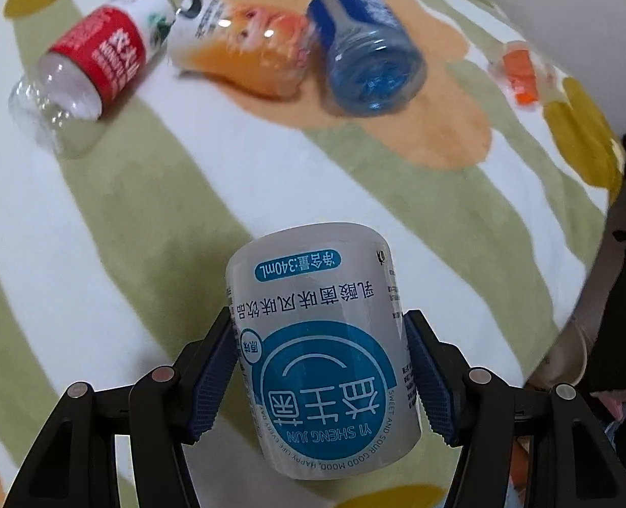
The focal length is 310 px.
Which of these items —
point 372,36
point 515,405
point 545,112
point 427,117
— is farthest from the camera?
point 545,112

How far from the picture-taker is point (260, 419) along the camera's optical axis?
92 mm

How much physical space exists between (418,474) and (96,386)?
17.4cm

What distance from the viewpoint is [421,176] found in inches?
6.77

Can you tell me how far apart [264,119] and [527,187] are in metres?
0.194

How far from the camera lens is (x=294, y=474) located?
8.5cm

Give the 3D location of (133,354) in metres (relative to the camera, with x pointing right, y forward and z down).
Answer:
(-0.080, 0.119, 0.045)

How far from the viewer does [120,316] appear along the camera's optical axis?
4.78 inches

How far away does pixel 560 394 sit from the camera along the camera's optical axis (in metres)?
0.059

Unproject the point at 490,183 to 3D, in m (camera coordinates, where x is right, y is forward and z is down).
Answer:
(0.120, 0.184, -0.047)

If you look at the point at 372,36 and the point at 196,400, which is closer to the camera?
the point at 196,400

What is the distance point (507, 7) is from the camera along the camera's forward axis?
0.391 metres

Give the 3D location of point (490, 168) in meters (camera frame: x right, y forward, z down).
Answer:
(0.125, 0.190, -0.060)

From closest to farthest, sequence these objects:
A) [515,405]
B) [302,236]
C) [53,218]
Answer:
[515,405] → [302,236] → [53,218]

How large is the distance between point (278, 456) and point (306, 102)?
0.183 meters

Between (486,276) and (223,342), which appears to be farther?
(486,276)

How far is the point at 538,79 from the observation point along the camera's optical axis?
9.64 inches

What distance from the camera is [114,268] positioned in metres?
0.126

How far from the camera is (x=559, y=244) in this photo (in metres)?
0.187

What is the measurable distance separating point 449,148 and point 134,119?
0.198 metres

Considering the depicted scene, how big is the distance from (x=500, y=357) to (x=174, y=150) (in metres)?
0.215

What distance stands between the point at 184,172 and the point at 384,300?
11.5cm

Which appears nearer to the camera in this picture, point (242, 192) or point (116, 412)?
point (116, 412)
